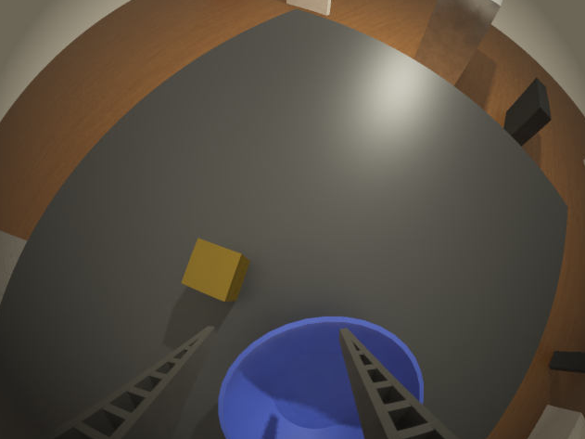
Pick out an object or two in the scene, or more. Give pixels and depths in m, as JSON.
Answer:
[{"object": "cube", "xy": [216, 271], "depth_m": 0.139}, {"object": "bowl", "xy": [306, 382], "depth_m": 0.140}]

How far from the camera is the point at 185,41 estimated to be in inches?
49.57

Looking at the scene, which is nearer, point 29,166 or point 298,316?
point 298,316

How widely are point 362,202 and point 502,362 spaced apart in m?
0.216

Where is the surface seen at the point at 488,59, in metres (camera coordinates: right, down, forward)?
(1.810, -1.476, 1.321)

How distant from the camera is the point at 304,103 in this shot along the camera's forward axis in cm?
21.9

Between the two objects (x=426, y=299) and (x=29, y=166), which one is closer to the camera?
(x=426, y=299)

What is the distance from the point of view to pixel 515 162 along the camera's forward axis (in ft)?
0.672

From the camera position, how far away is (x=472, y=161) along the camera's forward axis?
0.661 feet

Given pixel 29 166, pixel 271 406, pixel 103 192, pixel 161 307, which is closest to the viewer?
pixel 271 406

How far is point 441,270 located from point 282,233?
0.135 m

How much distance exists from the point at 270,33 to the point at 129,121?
0.732ft

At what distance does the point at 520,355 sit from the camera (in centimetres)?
13.6

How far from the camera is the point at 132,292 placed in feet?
0.531

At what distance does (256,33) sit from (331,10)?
1838 mm

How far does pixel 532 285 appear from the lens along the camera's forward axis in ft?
0.519

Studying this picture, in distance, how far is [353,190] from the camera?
18.9 centimetres

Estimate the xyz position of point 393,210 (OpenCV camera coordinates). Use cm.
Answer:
(8.3, -0.8, 18.4)
